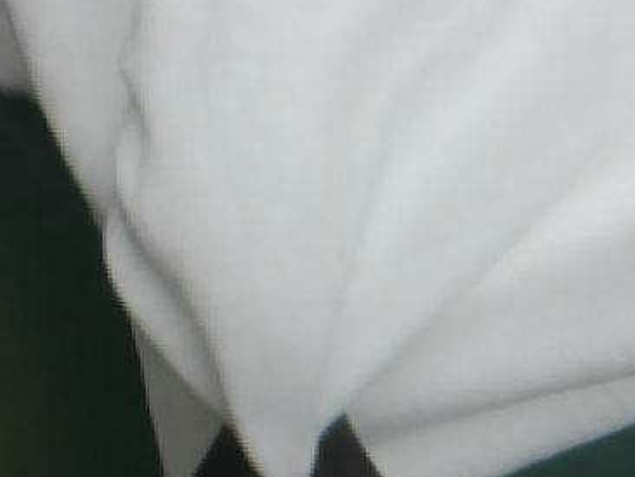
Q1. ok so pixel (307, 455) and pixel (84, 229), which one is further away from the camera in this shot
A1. Pixel (84, 229)

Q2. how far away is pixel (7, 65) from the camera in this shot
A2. Approximately 20.2 centimetres

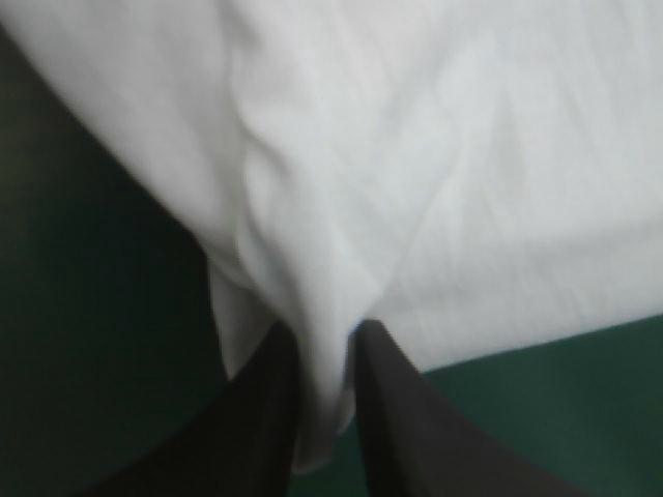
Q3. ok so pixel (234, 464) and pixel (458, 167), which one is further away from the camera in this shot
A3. Pixel (458, 167)

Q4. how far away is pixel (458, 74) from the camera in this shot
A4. Approximately 10.6 centimetres

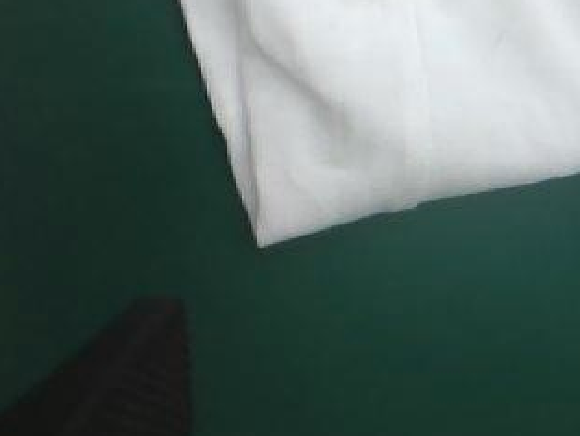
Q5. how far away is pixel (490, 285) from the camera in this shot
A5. Approximately 23.5 centimetres

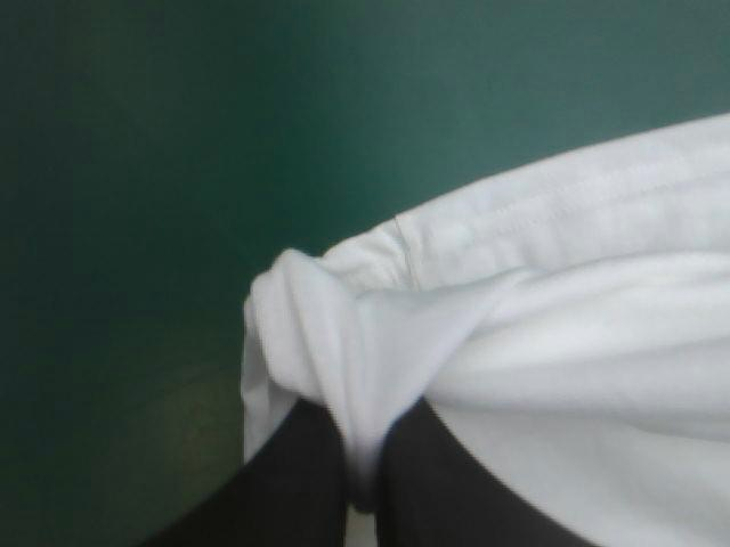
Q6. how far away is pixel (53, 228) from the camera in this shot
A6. Approximately 21.7 centimetres

